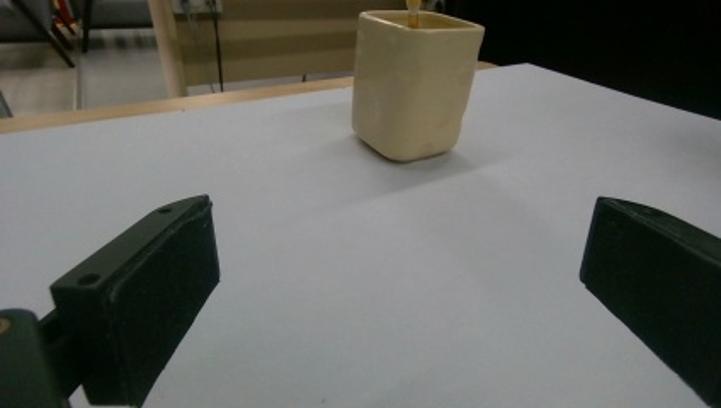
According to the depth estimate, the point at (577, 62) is 1217 millimeters from the camera.
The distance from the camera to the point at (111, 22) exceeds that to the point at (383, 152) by 2803 millimeters.
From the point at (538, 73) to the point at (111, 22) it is 3740 millimeters.
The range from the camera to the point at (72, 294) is 56 millimeters.
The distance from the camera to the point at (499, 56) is 1465 millimeters.
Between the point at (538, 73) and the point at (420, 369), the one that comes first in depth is the point at (420, 369).
